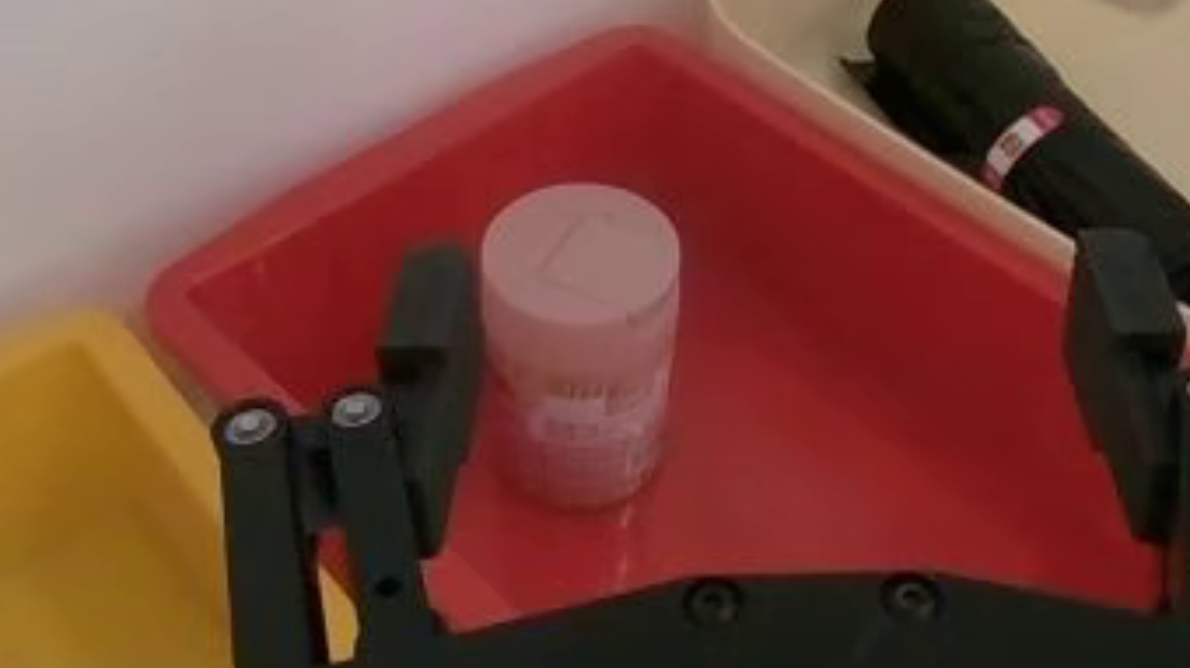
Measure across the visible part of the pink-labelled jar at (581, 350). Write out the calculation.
True size ≈ 9.0 cm
Edges: (581, 183), (581, 508)
Apparent size = 508 − 183 = 325 px
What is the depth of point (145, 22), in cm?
32.6
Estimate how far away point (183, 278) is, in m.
0.35
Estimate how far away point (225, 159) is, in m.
0.36
